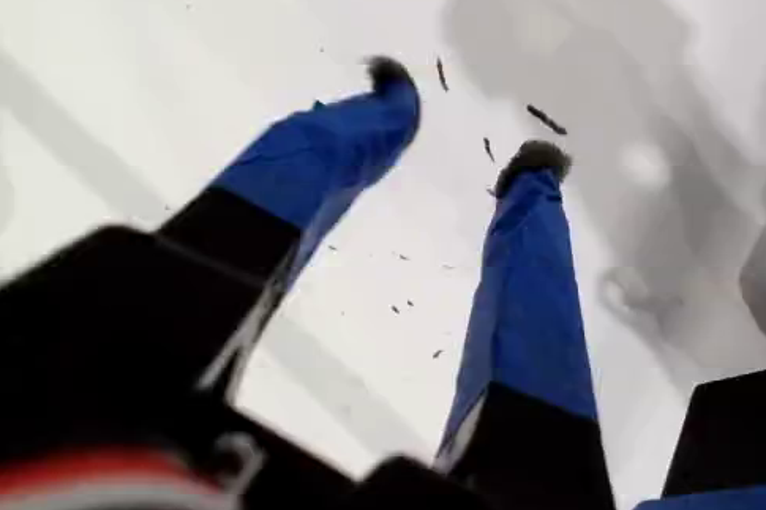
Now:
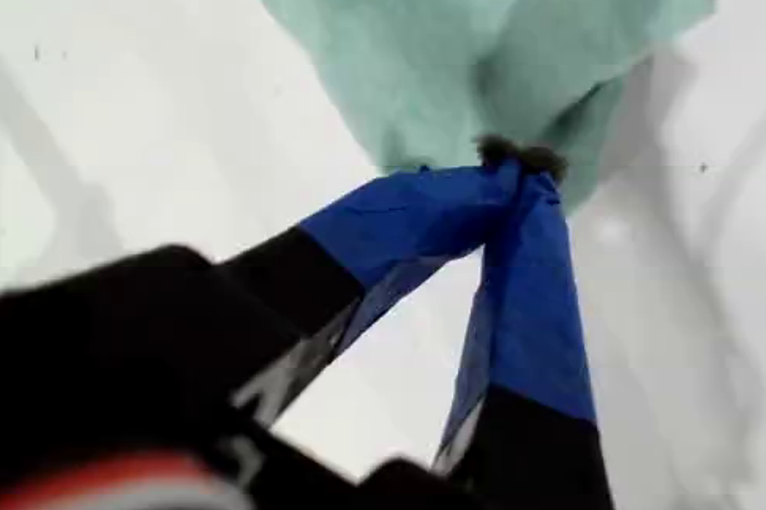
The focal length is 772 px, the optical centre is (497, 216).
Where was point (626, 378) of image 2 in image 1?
out of view
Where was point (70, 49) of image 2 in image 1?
out of view
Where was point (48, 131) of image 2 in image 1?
out of view
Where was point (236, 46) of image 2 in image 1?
out of view
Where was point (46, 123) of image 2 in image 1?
out of view
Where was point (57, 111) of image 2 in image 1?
out of view
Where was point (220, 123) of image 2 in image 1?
out of view
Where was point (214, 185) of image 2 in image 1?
out of view
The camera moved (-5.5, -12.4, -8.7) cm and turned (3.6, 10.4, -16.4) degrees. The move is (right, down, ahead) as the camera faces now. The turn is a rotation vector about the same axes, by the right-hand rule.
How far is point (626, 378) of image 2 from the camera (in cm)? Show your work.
Match in image 1: out of view, so can't triangulate
Depth by eye ≈ 32.3 cm
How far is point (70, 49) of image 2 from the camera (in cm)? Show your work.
Match in image 1: out of view, so can't triangulate
Depth by eye ≈ 37.7 cm
